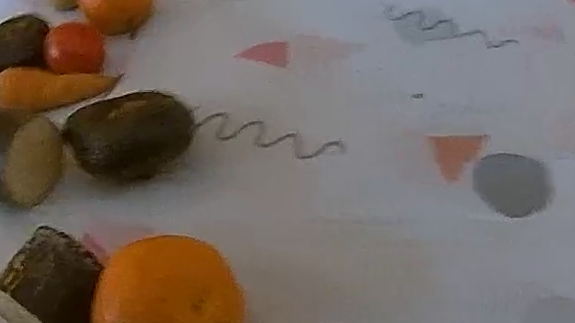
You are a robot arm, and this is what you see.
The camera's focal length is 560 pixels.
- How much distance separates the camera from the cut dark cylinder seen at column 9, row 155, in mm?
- 185 mm.
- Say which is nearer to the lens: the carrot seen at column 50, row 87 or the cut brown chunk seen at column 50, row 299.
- The cut brown chunk.
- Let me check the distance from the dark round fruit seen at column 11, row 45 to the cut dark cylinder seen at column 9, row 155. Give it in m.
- 0.095 m.
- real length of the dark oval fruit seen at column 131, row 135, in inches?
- 1.9 in.
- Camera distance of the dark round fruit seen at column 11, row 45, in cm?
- 25.3 cm.
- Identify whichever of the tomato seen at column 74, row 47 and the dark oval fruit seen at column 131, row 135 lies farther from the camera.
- The tomato.
